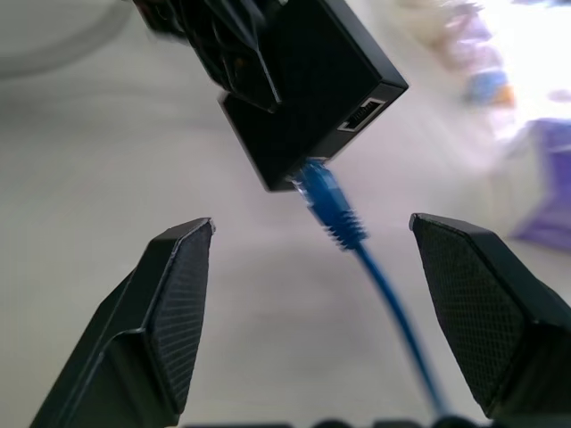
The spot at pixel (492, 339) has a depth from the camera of 6.6 centimetres.
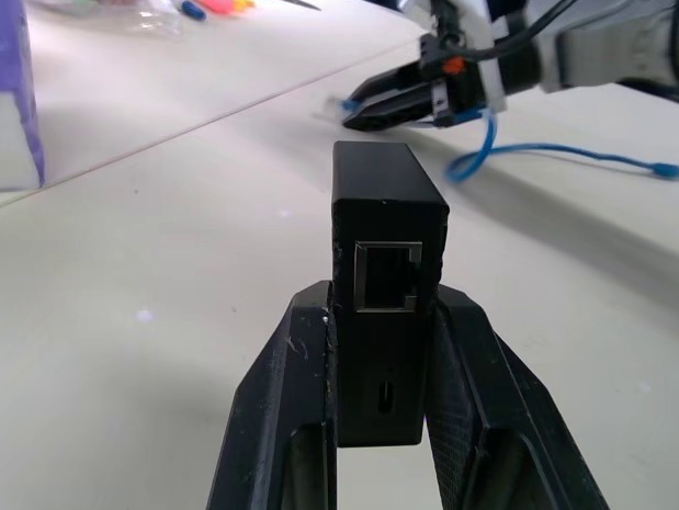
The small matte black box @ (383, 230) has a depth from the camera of 7.6 centimetres.
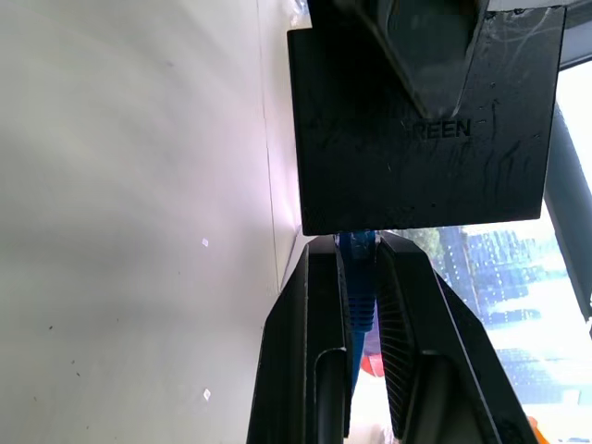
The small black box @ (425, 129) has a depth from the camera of 7.3 centimetres.
